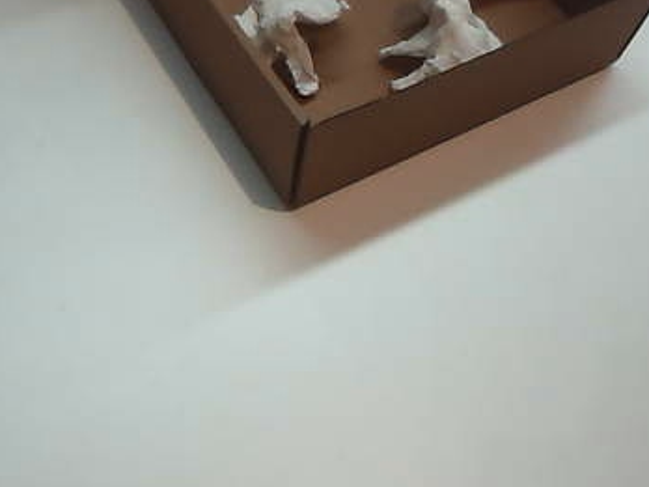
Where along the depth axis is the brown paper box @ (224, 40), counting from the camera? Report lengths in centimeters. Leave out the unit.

37.1

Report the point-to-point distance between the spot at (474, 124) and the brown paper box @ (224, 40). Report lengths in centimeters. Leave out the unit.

13.2

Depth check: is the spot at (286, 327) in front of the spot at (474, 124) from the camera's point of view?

yes

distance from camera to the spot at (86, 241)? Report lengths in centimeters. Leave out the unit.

36.9

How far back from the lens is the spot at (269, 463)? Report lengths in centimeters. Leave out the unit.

33.2

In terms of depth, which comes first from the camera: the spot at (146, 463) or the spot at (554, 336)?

spot at (146, 463)

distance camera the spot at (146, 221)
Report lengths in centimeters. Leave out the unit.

37.8

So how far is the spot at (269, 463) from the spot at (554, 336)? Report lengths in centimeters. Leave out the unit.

13.9

